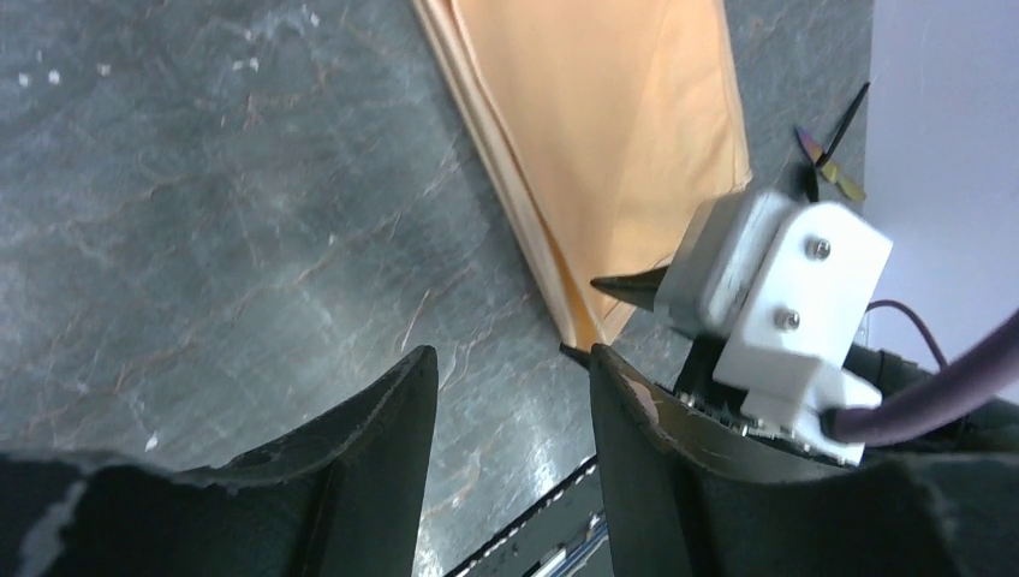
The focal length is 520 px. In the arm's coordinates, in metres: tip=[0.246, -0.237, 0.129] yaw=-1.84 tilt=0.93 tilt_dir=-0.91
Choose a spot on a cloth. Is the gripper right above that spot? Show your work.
Cloth: pixel (593, 81)
Spot straight below the gripper: (351, 295)
Offset right in the image: about 0.155 m
Offset up in the image: about 0.112 m
Image right, in the arm's axes = (cos(yaw), sin(yaw)) = (cos(-1.84), sin(-1.84)) = (-0.266, -0.964)
Image up, in the arm's axes = (-sin(yaw), cos(yaw)) = (0.964, -0.266)
Move = offset right * image right + offset up * image up = 0.155 * (-0.266, -0.964) + 0.112 * (0.964, -0.266) = (0.067, -0.179) m
New position = tip + move = (0.246, -0.237) + (0.067, -0.179) = (0.313, -0.416) m
Distance to move = sqrt(0.067^2 + (-0.179)^2) = 0.191 m
Lined up (within 0.02 m)? 0.191 >= 0.02, so no
